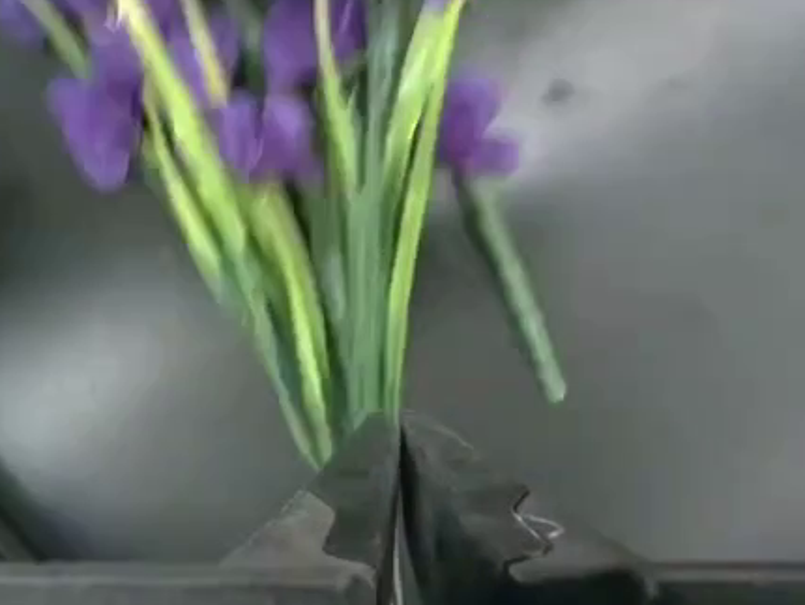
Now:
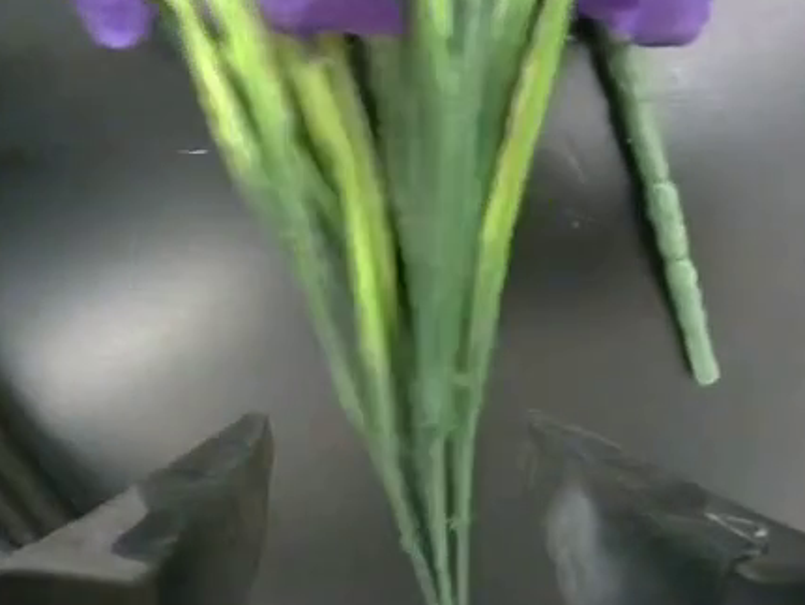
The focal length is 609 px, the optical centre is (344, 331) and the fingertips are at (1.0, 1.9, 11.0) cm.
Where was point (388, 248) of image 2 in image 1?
[320, 323]
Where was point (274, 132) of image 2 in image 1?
[233, 242]
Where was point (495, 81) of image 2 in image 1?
[387, 205]
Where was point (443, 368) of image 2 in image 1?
[366, 409]
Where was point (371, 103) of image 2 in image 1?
[304, 225]
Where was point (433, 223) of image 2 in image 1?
[353, 301]
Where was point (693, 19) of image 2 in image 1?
[512, 163]
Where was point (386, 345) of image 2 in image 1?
[323, 393]
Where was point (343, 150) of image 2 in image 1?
[286, 254]
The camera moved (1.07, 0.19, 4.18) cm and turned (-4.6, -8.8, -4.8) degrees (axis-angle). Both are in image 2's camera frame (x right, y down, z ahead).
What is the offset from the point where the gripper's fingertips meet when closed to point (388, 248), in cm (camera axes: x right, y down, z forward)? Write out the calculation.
Same point in image 1: (320, 323)
Lens distortion: small
Without the rotation = (320, 323) rotated by (4.6, 8.8, 4.8) degrees = (417, 276)
Shift in x = 417 − 388 = 29 px
Pixels from centre = 417 − 344 = 73 px
Depth = (focal length × move right − pixels from centre × move ahead) ÷ shift = (609 × 1.07 − 73 × 4.18) ÷ 29 = (651.63 − 305.14) ÷ 29 = 346.49 ÷ 29 = 11.9 cm
Right of the camera = (x − centre x) × depth ÷ focal length = (388 − 344) × 11.9 ÷ 609 = 0.9 cm
Down from the camera = (y − centre y) × depth ÷ focal length = (248 − 331) × 11.9 ÷ 609 = -1.6 cm
From the fingertips = (right, down, depth) − fingertips = (0.9, -1.6, 11.9) − (1.0, 1.9, 11.0) = (-0.1, -3.5, 0.9) cm
If I closed now, would that point be between the fingertips? no
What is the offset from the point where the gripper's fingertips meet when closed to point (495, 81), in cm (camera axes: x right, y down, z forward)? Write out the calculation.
Same point in image 1: (387, 205)
Lens distortion: small
Without the rotation = (387, 205) rotated by (4.6, 8.8, 4.8) degrees = (498, 157)
Shift in y = 157 − 81 = 76 px
Pixels from centre = 157 − 331 = -174 px
Depth = (focal length × move down − pixels from centre × move ahead) ÷ shift = (609 × 0.19 − (-174) × 4.18) ÷ 76 = (115.71 − (-727.32)) ÷ 76 = 843.03 ÷ 76 = 11.1 cm
Right of the camera = (x − centre x) × depth ÷ focal length = (495 − 344) × 11.1 ÷ 609 = 2.8 cm
Down from the camera = (y − centre y) × depth ÷ focal length = (81 − 331) × 11.1 ÷ 609 = -4.6 cm
From the fingertips = (right, down, depth) − fingertips = (2.8, -4.6, 11.1) − (1.0, 1.9, 11.0) = (1.8, -6.5, 0.1) cm
If I closed now, would that point be between the fingertips? no
